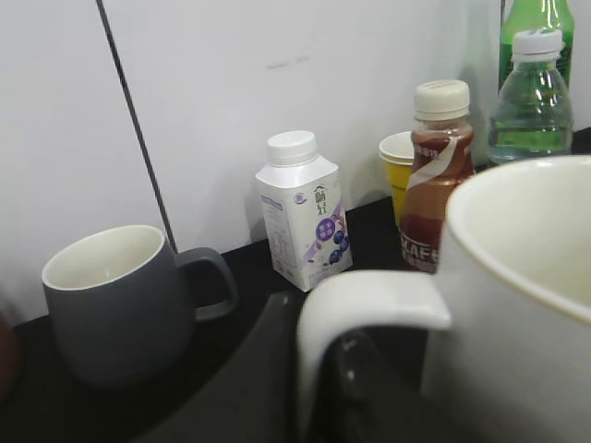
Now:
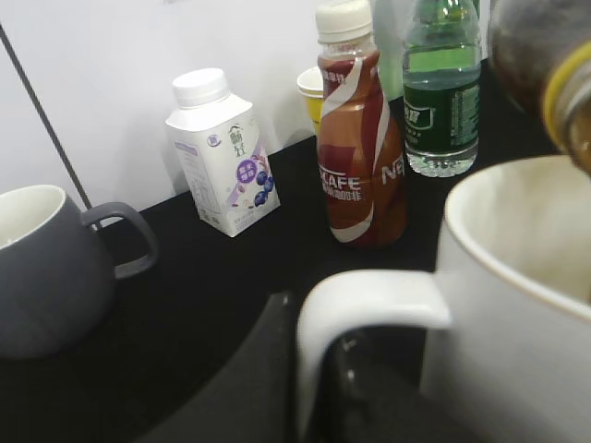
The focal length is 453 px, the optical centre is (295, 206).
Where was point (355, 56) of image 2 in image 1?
[450, 135]
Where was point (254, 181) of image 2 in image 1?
[331, 239]
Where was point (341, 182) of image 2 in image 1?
[423, 252]
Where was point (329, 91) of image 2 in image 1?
[420, 164]
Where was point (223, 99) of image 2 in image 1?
[312, 160]
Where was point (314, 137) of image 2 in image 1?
[389, 199]
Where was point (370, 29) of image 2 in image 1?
[467, 110]
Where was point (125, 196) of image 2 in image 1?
[209, 240]
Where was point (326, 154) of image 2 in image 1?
[410, 223]
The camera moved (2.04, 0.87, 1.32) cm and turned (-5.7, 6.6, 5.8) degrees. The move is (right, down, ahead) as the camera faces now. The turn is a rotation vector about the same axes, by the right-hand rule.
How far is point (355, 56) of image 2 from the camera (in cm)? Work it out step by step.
Match in image 1: (450, 135)
Lens distortion: small
Without the rotation = (450, 135) rotated by (5.7, -6.6, -5.8) degrees = (386, 78)
Parallax in x = 386 - 355 = 31 px
Pixels from centre = 386 - 295 = 91 px
Depth = (focal length * move right - pixels from centre * move ahead) / parallax = (453 * 2.04 - 91 * 1.32) / 31 = (924.12 - 120.12) / 31 = 804 / 31 = 25.9 cm
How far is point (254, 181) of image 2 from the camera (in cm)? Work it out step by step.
Match in image 1: (331, 239)
Lens distortion: small
Without the rotation = (331, 239) rotated by (5.7, -6.6, -5.8) degrees = (280, 193)
Parallax in x = 280 - 254 = 26 px
Pixels from centre = 280 - 295 = -15 px
Depth = (focal length * move right - pixels from centre * move ahead) / parallax = (453 * 2.04 - (-15) * 1.32) / 26 = (924.12 - (-19.8)) / 26 = 943.92 / 26 = 36.3 cm
